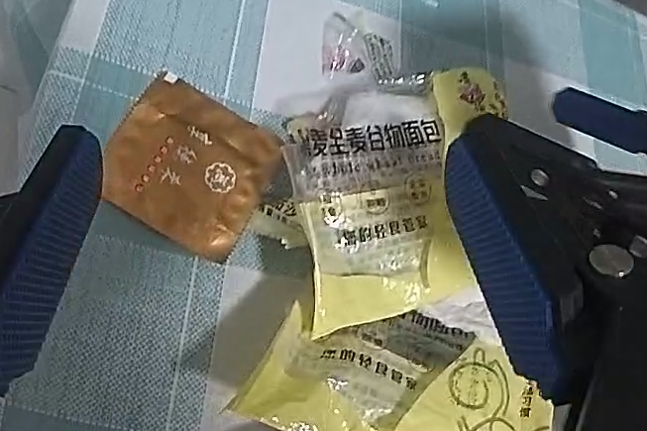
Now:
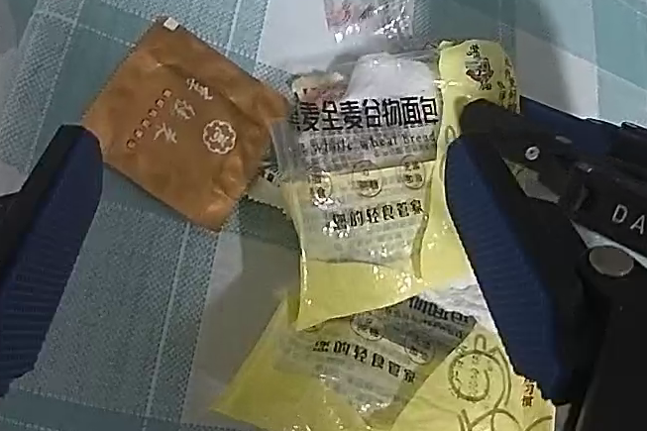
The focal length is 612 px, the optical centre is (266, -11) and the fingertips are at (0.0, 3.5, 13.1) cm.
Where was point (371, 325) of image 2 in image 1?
[375, 336]
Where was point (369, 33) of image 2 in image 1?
[358, 73]
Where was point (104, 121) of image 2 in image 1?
[114, 170]
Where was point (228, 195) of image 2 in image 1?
[231, 230]
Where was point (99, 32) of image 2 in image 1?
[105, 89]
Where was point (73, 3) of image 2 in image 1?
[80, 63]
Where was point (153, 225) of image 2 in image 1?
[163, 261]
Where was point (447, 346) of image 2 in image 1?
[447, 358]
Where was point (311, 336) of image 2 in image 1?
[319, 346]
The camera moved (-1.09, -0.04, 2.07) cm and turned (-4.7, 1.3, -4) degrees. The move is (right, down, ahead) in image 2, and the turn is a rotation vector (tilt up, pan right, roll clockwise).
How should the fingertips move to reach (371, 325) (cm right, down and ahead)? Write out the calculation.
Match in image 1: (375, 336)
Lens distortion: too large to triangulate
Depth by eye ≈ 18.0 cm
Right of the camera ≈ 3.5 cm
Down from the camera ≈ 11.2 cm
From the fingertips = (right, down, depth) - fingertips = (3.5, 11.2, 18.0) - (0.0, 3.5, 13.1) = (3.5, 7.7, 4.9) cm
If I closed now, would that point be between the fingertips? no
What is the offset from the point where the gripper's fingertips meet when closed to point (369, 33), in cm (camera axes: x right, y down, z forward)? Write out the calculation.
Match in image 1: (358, 73)
Lens distortion: small
With the camera's turn undone = (358, 73) rotated by (4.7, -1.3, 4) degrees = (339, 28)
Shift in x = 339 - 369 = -30 px
Pixels from centre = 339 - 266 = 73 px
Depth = (focal length * move right - pixels from centre * move ahead) / shift = (612 * (-1.09) - 73 * 2.07) / (-30) = (-667.08 - 151.11) / (-30) = -818.19 / (-30) = 27.3 cm
Right of the camera = (x - centre x) * depth / focal length = (369 - 266) * 27.3 / 612 = 4.6 cm
Down from the camera = (y - centre y) * depth / focal length = (33 - (-11)) * 27.3 / 612 = 2.0 cm
From the fingertips = (right, down, depth) - fingertips = (4.6, 2.0, 27.3) - (0.0, 3.5, 13.1) = (4.6, -1.5, 14.2) cm
If I closed now, would that point be between the fingertips? no
